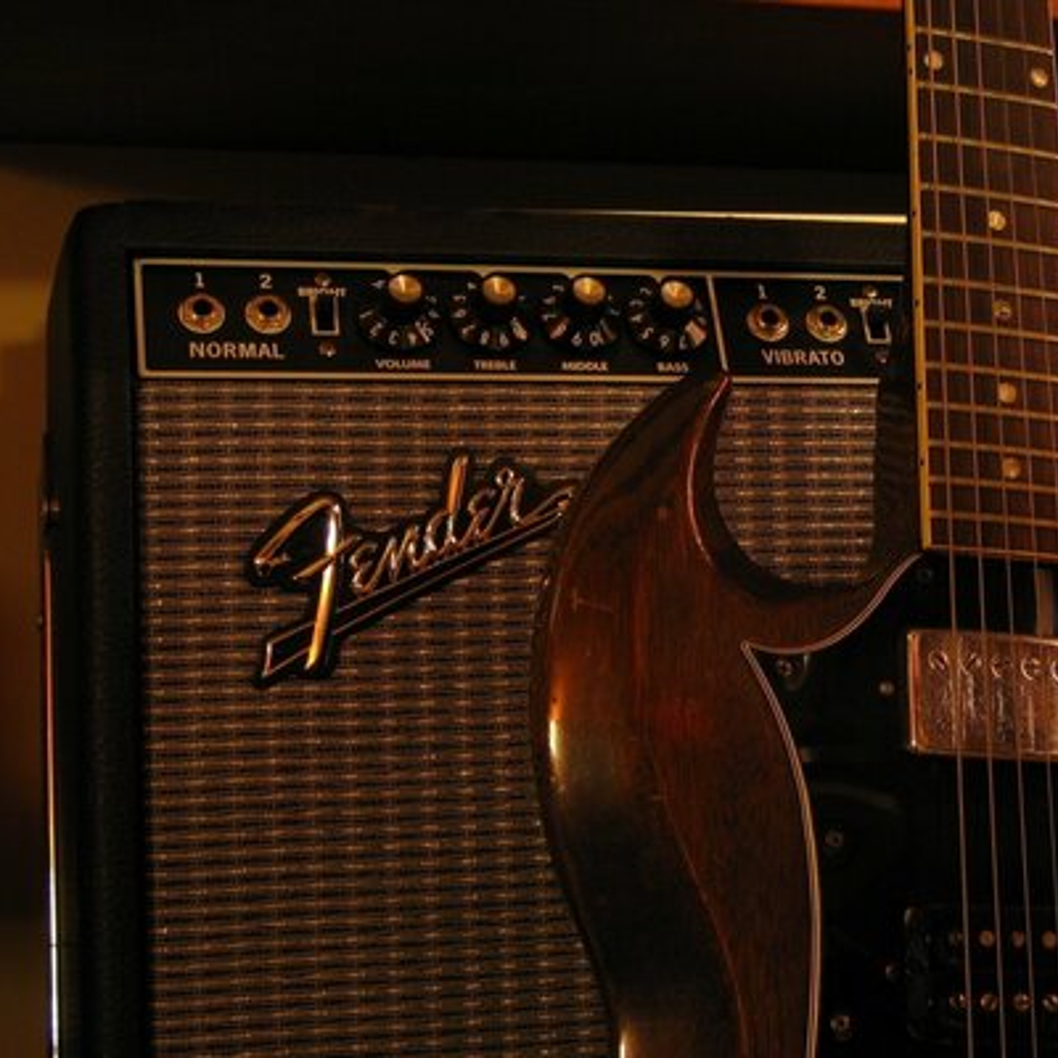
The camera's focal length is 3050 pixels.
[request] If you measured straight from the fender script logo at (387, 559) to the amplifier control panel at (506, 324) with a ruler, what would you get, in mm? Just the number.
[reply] 104
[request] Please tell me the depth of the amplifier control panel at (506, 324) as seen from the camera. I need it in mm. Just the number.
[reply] 1161
